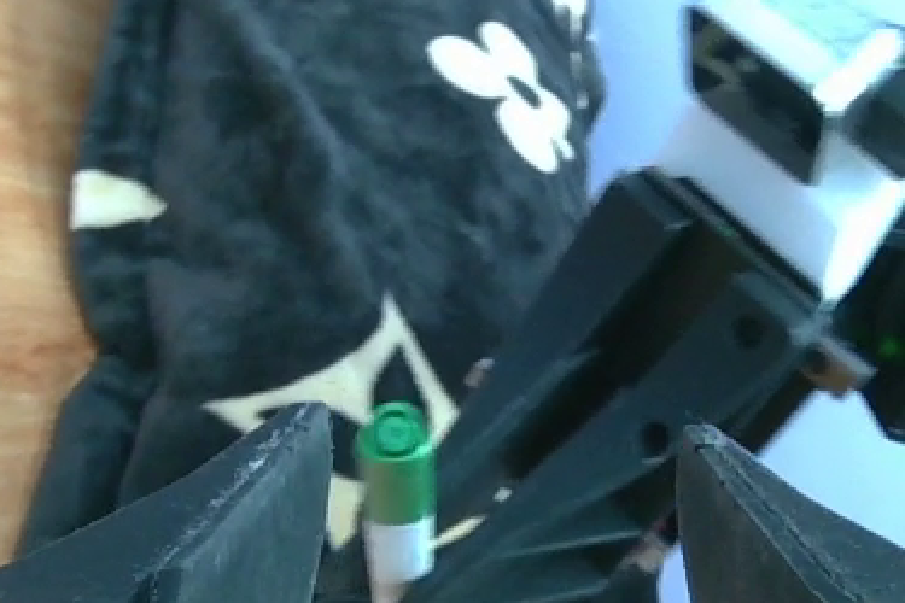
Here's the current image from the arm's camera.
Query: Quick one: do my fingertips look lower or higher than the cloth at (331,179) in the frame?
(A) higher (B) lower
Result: B
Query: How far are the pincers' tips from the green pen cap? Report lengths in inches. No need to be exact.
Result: 1 inch
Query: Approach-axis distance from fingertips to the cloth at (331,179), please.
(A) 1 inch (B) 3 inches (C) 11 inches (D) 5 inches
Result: C
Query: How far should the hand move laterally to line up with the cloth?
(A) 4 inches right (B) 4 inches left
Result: B
